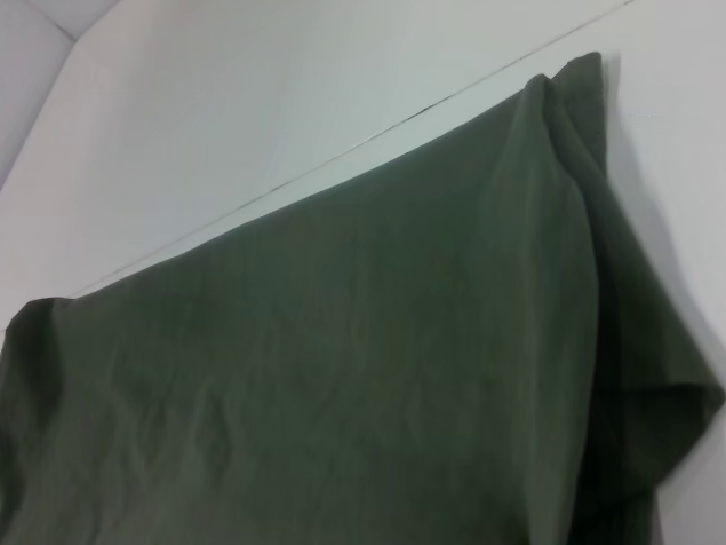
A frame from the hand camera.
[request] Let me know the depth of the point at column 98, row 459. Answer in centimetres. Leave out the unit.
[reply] 39.8
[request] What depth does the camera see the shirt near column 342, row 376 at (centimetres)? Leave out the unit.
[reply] 30.3
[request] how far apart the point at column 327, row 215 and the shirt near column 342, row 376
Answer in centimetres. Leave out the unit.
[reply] 10.1
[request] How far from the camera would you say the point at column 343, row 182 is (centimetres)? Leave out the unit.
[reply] 38.0
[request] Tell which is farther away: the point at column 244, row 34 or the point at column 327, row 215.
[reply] point at column 244, row 34
